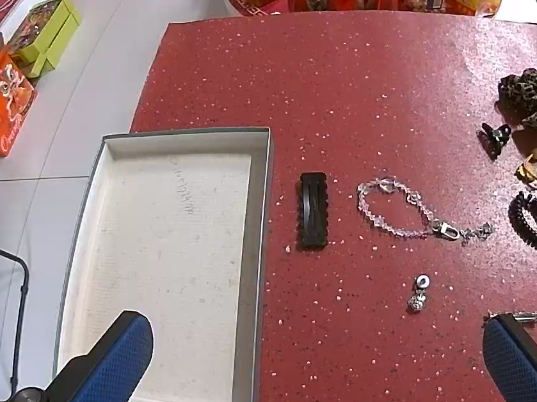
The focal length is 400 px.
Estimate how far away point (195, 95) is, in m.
0.486
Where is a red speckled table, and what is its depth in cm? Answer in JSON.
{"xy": [375, 72], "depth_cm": 48.4}
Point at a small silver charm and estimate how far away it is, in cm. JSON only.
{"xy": [418, 293], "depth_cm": 35.7}
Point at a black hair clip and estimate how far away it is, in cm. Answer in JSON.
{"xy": [313, 209], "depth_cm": 39.7}
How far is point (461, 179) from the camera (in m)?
0.409
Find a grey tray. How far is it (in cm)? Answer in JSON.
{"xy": [255, 275], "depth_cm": 37.2}
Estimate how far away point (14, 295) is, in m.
0.946
